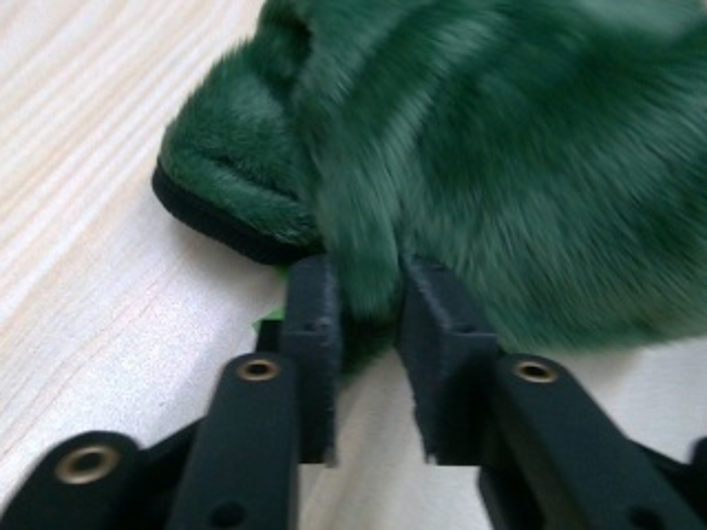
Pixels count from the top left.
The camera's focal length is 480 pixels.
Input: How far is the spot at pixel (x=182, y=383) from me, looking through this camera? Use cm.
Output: About 12 centimetres.
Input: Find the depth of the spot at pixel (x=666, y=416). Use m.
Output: Somewhere near 0.13 metres.
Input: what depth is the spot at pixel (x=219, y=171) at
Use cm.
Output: Maybe 11 centimetres.
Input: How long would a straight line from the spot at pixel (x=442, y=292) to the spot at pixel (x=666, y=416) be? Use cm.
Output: Best guess: 9 centimetres.
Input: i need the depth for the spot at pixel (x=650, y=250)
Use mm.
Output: It's roughly 107 millimetres from the lens.
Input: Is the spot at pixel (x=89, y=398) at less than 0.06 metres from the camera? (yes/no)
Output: No.
